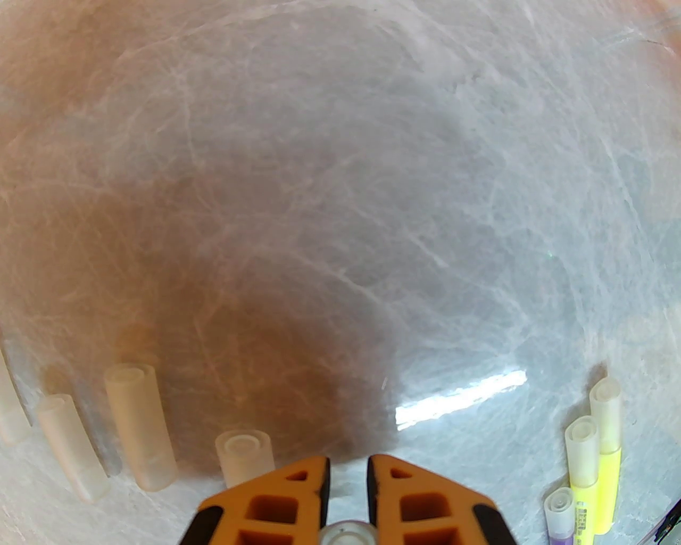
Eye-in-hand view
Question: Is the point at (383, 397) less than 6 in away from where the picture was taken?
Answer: Yes.

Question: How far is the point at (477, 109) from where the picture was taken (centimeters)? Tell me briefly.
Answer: The point at (477, 109) appears at a camera distance of 8.7 cm.

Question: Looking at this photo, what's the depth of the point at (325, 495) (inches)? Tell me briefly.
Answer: Along the camera's viewing axis, the point at (325, 495) is 2.8 in out.

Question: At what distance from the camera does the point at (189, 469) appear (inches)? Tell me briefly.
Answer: The camera sees the point at (189, 469) at a depth of 3.7 in.

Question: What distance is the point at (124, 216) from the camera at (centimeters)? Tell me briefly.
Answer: Measured from the camera, the point at (124, 216) is 8.0 cm away.

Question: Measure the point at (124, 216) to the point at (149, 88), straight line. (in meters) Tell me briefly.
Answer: The real-world distance between the point at (124, 216) and the point at (149, 88) is approximately 0.036 m.

